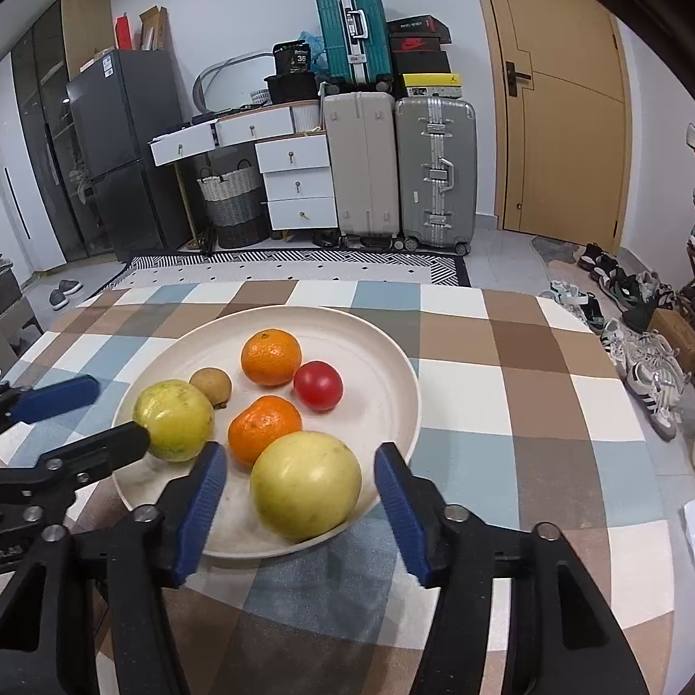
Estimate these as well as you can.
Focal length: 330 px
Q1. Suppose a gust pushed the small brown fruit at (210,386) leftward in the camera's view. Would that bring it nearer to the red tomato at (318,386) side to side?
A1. no

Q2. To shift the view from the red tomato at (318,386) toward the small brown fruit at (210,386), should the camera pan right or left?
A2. left

